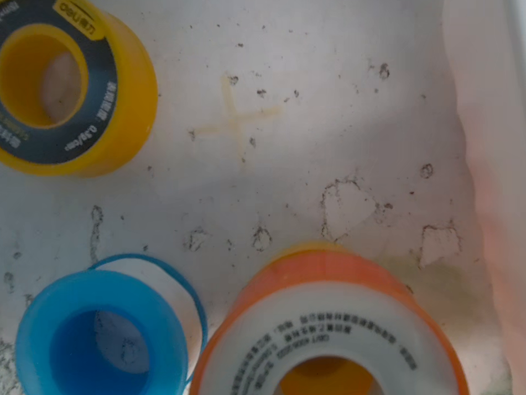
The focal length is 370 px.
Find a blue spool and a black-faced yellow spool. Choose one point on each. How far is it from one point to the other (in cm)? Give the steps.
Blue spool: pixel (73, 383), depth ~ 12.1 cm
Black-faced yellow spool: pixel (55, 78), depth ~ 12.8 cm
Gap in the image plane ~ 9.5 cm
Depth gap = 12.8 - 12.1 = 0.7 cm
Distance = sqrt(gap in the image plane**2 + depth gap**2) = sqrt(9.5**2 + 0.7**2) = 9.5 cm
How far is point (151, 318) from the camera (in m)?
0.11
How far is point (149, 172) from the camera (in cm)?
13.1
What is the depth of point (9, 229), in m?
0.13
